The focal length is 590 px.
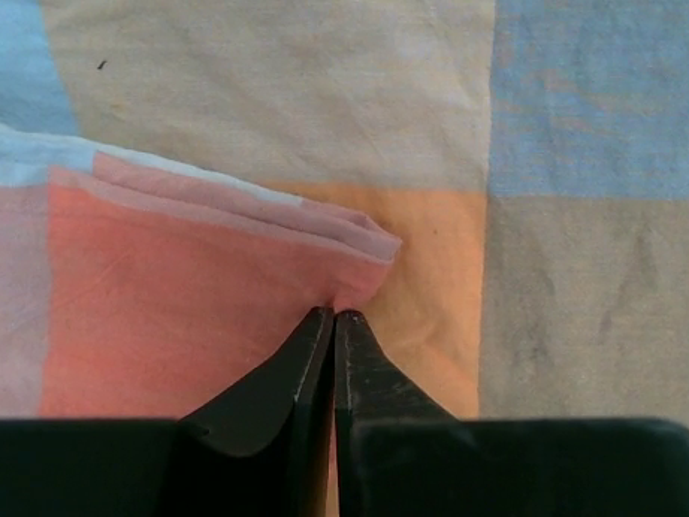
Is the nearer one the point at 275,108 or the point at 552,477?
the point at 552,477

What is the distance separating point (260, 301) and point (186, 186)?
33 mm

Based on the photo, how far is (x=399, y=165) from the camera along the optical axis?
0.458 ft

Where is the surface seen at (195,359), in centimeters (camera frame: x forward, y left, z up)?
(15.1, 3.8, -2.6)

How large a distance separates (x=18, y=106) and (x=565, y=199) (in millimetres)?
138

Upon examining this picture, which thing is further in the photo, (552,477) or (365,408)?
(365,408)

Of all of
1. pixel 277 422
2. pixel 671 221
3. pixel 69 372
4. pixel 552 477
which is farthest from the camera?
pixel 69 372

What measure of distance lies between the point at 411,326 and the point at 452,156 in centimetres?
4.3

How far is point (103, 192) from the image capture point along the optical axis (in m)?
0.145

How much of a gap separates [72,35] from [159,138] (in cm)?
3.6

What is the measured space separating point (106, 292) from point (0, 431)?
0.125 meters

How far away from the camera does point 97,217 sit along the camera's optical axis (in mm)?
148

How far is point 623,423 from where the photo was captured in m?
0.033

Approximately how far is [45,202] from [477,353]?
0.378 ft

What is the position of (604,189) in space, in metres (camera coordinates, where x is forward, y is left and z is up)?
(0.134, -0.060, 0.016)

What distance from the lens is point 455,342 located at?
14.4 cm

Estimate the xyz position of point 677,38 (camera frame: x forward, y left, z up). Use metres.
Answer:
(0.130, -0.076, 0.050)

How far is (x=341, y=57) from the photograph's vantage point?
5.45 inches

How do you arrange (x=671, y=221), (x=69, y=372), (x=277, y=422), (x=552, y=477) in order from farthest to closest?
(x=69, y=372)
(x=671, y=221)
(x=277, y=422)
(x=552, y=477)

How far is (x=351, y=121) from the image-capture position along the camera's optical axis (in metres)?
0.140

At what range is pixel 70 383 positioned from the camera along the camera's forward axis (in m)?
0.157

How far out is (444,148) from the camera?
0.452 ft
